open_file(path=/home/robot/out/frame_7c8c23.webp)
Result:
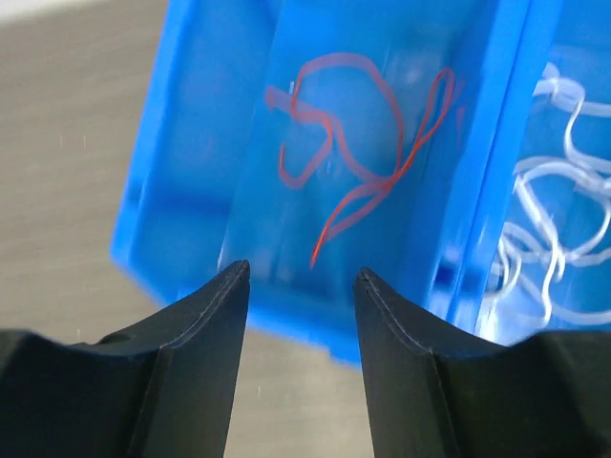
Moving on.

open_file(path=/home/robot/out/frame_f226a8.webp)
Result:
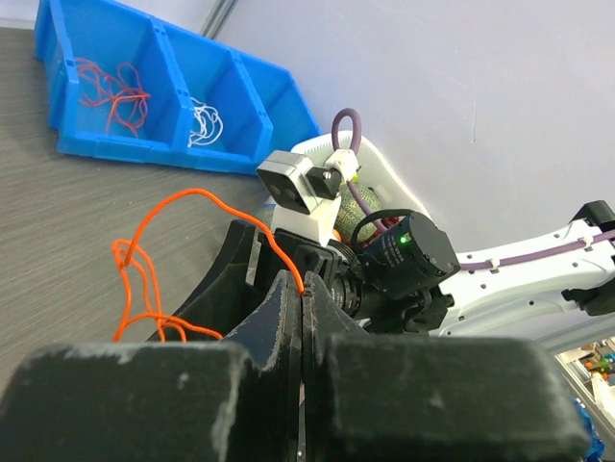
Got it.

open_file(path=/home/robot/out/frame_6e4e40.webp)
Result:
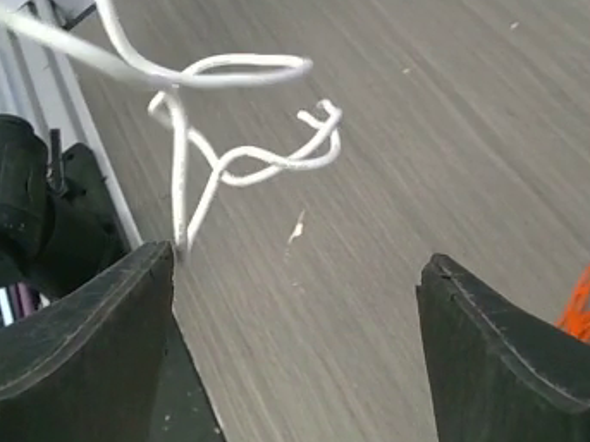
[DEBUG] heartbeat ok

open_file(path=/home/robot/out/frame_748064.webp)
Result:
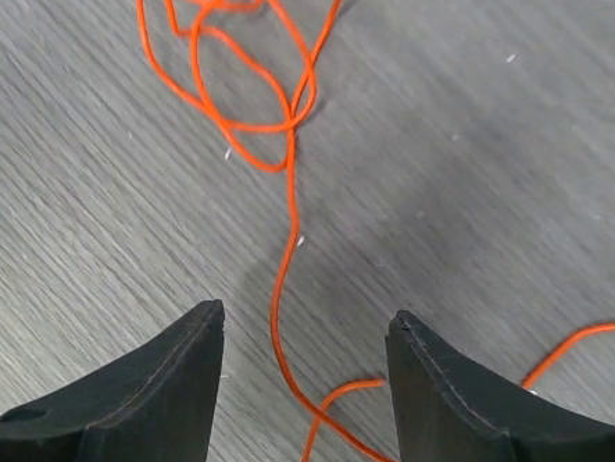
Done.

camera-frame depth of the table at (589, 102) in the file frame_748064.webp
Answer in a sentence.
Seen from the camera, the table at (589, 102) in the file frame_748064.webp lies at a depth of 14.7 cm.
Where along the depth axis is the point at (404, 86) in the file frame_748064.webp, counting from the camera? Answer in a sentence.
The point at (404, 86) in the file frame_748064.webp sits 15.5 cm from the camera.
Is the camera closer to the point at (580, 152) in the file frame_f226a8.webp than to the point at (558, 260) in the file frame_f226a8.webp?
No.
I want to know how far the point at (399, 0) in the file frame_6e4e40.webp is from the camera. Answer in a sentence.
The distance between the lens and the point at (399, 0) in the file frame_6e4e40.webp is 45.9 cm.
